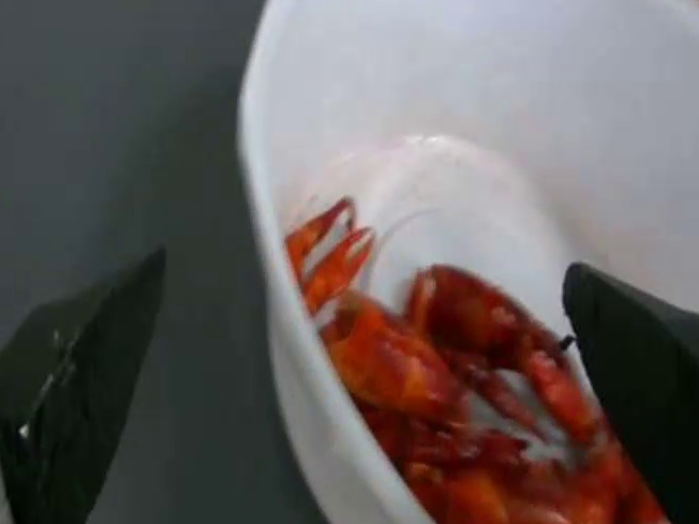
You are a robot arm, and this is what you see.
the spot at (606, 324) camera depth - 11 centimetres
depth order the spot at (656, 213) vs the spot at (613, 398) - farther - the spot at (656, 213)
the spot at (474, 45) distance from viewpoint - 27 centimetres
Euclidean the spot at (474, 45)–the spot at (606, 324) - 18 centimetres
the spot at (639, 399) distance from lens - 10 centimetres
the spot at (355, 335) depth value - 19 centimetres
